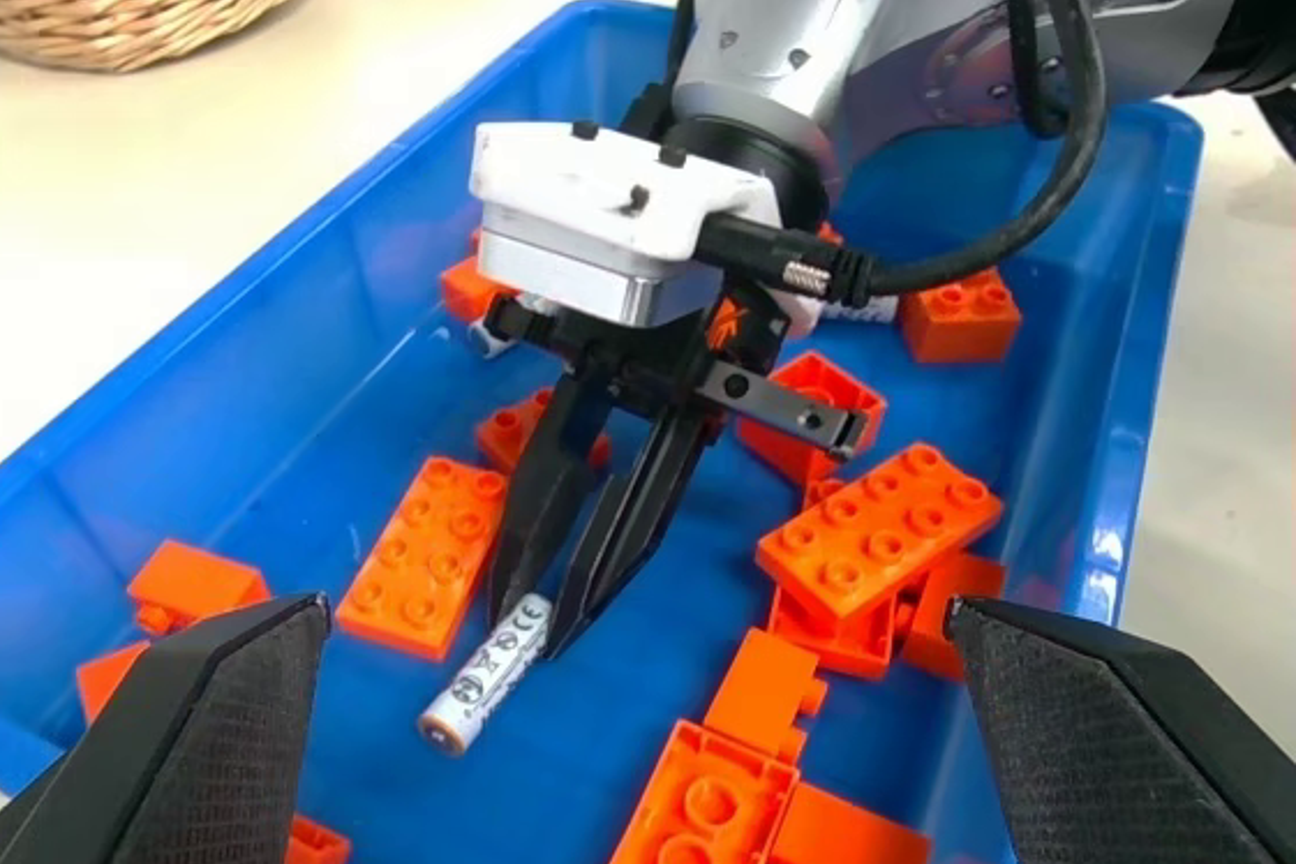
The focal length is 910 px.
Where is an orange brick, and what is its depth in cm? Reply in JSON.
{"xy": [405, 604], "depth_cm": 23.1}
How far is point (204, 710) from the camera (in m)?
0.070
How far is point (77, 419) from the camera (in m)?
0.208
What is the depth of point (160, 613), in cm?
22.9
